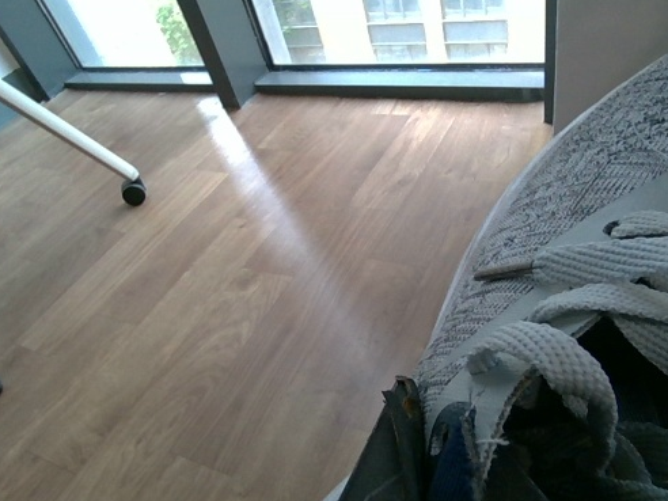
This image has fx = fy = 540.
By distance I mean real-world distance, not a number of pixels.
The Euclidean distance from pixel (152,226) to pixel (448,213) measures 26.1 in.
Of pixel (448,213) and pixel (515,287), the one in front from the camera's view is pixel (515,287).
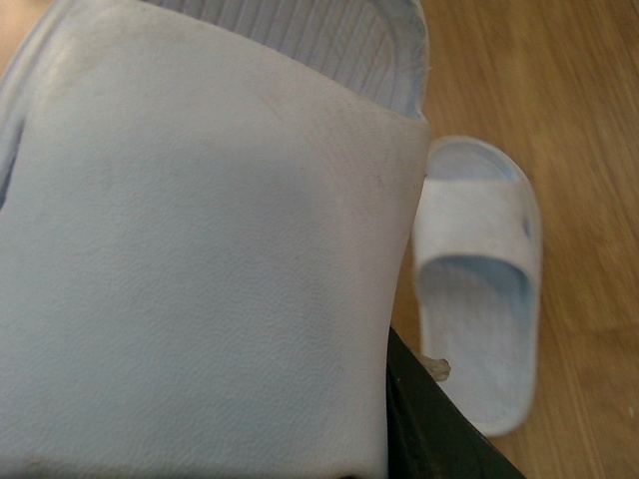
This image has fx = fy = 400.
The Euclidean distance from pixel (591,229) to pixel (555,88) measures 4.9 in.
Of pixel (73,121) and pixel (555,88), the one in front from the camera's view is pixel (73,121).
